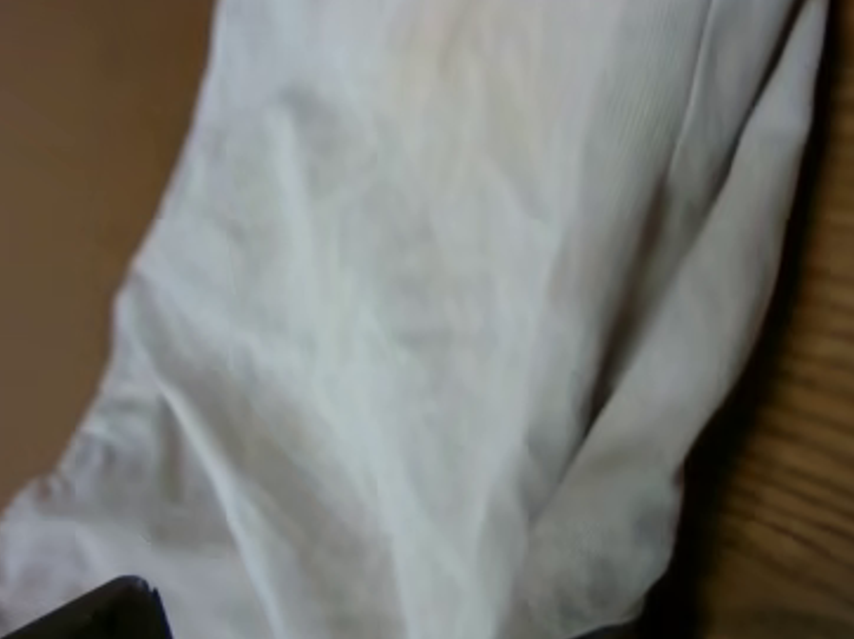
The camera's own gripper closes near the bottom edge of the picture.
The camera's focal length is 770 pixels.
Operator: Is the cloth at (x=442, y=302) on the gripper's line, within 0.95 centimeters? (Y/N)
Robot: N
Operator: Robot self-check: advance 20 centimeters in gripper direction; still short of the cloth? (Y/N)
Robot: N
